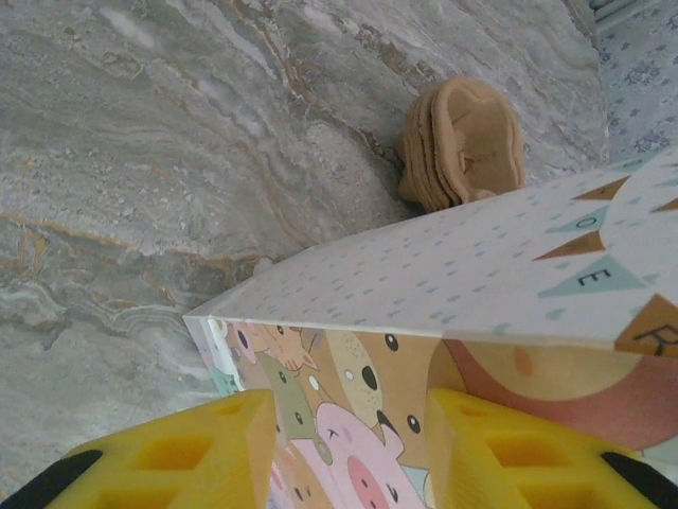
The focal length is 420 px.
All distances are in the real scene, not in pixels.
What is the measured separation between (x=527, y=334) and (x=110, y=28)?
30.0 centimetres

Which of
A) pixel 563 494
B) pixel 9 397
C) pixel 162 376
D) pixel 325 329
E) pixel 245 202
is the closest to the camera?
pixel 563 494

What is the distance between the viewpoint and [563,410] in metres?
0.072

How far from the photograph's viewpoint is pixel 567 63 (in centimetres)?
59.2

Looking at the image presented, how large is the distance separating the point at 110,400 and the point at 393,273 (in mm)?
192

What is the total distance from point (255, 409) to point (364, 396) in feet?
0.174

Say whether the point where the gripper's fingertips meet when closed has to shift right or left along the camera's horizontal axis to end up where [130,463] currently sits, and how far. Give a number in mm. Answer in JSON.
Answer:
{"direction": "left", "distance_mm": 33}

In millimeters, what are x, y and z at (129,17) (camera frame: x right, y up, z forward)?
(-138, 153, 264)

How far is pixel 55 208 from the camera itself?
0.758 feet

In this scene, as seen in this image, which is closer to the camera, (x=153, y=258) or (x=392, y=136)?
(x=153, y=258)

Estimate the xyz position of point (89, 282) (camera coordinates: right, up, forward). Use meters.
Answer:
(-0.146, -0.016, 0.236)

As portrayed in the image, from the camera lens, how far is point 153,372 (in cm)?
25.0

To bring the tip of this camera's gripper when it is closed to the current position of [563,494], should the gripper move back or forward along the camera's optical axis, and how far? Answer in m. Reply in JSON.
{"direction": "back", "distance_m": 0.035}

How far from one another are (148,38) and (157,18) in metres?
0.017

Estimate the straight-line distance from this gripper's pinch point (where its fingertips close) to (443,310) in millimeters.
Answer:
32

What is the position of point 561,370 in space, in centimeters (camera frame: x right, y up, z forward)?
(3.7, -1.9, 6.9)

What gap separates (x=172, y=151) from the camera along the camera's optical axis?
270mm

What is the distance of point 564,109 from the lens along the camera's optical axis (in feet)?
1.873

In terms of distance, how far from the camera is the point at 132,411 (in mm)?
242

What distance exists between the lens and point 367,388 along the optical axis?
0.399 feet

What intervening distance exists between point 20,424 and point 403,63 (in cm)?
40.1

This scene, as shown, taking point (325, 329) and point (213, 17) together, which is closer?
point (325, 329)

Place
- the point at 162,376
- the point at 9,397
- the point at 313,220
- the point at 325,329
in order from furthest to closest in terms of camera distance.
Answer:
the point at 313,220 → the point at 162,376 → the point at 9,397 → the point at 325,329

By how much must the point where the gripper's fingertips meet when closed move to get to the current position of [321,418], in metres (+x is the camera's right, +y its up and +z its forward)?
(-0.010, -0.026, 0.063)

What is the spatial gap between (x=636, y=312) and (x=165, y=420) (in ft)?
0.267

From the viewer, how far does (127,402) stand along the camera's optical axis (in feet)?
0.790

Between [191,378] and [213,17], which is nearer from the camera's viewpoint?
[191,378]
